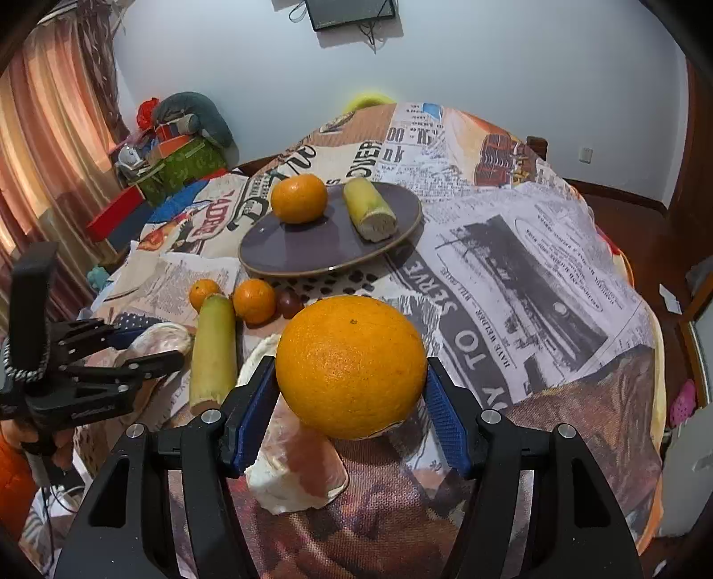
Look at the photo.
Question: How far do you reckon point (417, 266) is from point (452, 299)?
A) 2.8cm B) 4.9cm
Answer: B) 4.9cm

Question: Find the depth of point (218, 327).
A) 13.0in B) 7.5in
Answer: B) 7.5in

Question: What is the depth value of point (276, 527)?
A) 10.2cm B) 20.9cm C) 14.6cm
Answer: A) 10.2cm

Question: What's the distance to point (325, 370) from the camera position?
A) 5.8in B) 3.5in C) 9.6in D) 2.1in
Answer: B) 3.5in

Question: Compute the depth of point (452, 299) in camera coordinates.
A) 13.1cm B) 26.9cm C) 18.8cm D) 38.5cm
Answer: C) 18.8cm

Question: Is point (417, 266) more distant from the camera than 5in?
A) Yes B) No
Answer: A) Yes

